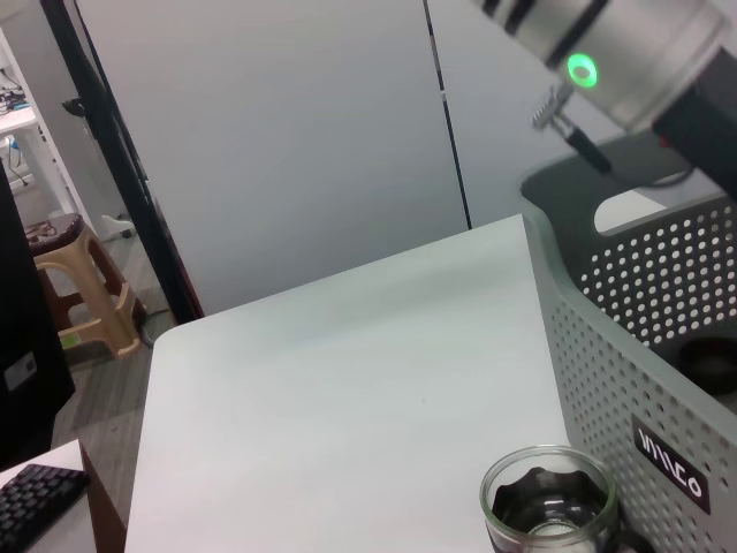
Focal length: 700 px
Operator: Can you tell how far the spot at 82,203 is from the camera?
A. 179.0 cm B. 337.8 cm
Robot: B. 337.8 cm
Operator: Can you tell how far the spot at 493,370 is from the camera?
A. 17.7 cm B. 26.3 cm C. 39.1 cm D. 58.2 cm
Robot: D. 58.2 cm
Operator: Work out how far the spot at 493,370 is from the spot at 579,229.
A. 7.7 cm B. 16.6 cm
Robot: B. 16.6 cm
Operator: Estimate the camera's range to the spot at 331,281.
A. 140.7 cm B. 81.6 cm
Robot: B. 81.6 cm
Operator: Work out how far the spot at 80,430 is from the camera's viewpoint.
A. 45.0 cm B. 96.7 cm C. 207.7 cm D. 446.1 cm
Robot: C. 207.7 cm
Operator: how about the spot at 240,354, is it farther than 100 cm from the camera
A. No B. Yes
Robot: A. No
